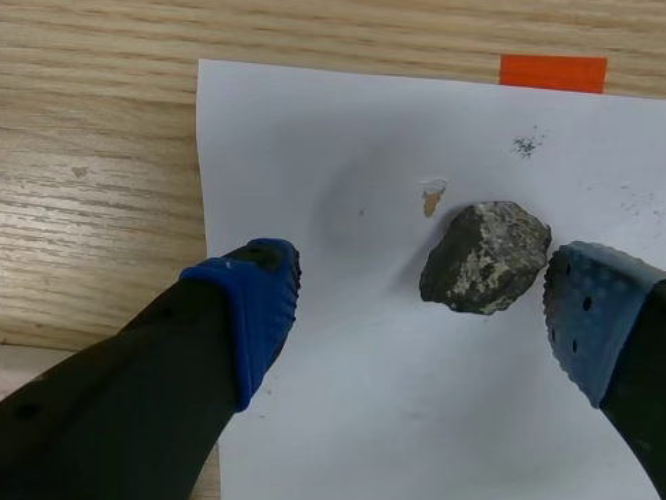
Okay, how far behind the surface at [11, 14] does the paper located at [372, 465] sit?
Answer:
Something like 4.2 cm.
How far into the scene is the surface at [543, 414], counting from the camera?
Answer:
The surface at [543, 414] sits about 13.9 cm away.
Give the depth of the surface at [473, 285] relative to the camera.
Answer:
Looks like 10.1 cm.
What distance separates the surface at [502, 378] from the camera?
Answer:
13.6 cm, roughly.
